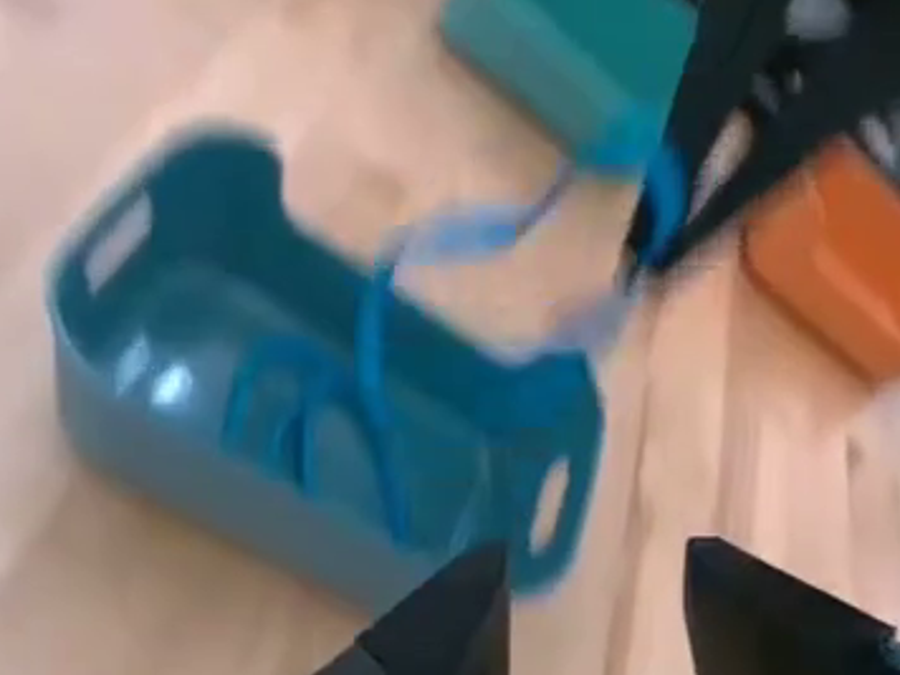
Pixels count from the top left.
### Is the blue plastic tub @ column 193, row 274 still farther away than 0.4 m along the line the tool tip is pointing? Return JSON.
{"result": false}

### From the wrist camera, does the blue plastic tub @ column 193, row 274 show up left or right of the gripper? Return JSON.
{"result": "left"}

